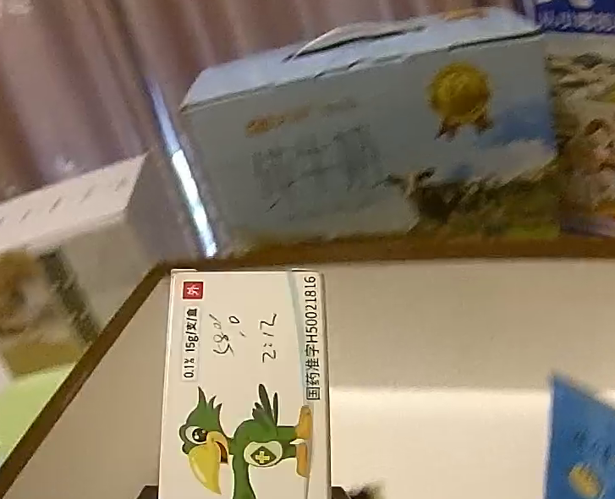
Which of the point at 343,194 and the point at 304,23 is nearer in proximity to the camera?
the point at 343,194

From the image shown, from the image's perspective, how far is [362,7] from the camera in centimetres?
130.5

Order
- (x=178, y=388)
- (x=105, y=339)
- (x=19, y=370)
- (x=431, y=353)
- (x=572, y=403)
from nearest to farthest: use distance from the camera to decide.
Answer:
1. (x=178, y=388)
2. (x=572, y=403)
3. (x=105, y=339)
4. (x=431, y=353)
5. (x=19, y=370)

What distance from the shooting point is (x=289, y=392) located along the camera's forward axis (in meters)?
0.128

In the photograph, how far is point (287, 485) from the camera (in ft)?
0.387

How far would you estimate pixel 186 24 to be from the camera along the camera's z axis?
4.508ft

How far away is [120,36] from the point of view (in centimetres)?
134.4

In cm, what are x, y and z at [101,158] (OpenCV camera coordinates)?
(-51.4, -24.2, 154.6)

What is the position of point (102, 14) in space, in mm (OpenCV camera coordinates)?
(-441, -542, 1309)

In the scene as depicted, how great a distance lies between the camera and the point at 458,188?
18.98 inches

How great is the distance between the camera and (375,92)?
44.5 centimetres

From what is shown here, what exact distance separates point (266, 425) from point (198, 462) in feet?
0.052

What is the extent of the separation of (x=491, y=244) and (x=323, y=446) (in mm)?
258

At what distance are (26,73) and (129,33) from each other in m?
0.309

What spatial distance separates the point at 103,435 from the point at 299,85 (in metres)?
0.272

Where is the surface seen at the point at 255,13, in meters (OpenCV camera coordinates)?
(-0.104, -0.529, 1.345)

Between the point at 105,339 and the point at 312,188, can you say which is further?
the point at 312,188

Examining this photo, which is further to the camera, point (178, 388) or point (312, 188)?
point (312, 188)

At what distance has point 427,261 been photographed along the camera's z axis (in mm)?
371

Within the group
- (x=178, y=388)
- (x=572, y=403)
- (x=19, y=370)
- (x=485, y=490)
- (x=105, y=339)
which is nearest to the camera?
(x=178, y=388)

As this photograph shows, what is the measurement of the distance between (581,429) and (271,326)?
0.155 m

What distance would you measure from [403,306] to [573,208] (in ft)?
0.797

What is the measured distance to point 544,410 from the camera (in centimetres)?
38.3
